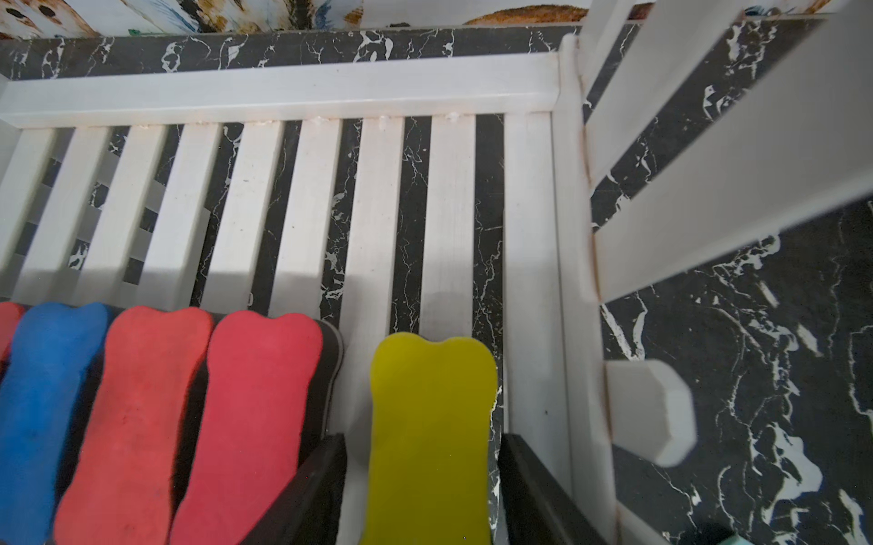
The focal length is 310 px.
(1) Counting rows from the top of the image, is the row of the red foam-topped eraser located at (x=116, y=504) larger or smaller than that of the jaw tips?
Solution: larger
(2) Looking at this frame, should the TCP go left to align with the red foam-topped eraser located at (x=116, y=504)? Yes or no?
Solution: yes
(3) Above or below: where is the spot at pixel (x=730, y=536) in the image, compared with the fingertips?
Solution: below
